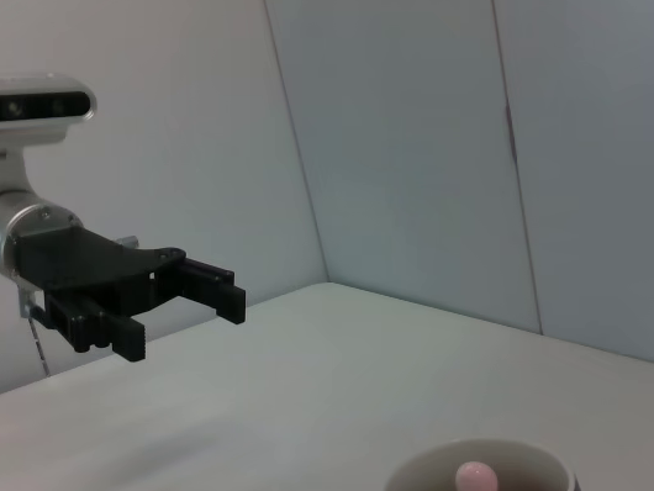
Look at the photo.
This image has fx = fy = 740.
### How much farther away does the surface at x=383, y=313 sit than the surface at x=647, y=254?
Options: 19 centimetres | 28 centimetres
28 centimetres

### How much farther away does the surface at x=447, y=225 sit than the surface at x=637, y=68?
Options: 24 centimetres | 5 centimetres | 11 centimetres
24 centimetres

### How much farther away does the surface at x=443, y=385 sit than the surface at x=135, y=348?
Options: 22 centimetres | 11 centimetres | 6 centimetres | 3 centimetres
22 centimetres

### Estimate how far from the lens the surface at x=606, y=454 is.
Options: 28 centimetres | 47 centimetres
47 centimetres

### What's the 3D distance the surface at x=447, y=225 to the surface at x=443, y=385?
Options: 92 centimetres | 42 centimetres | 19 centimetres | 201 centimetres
19 centimetres

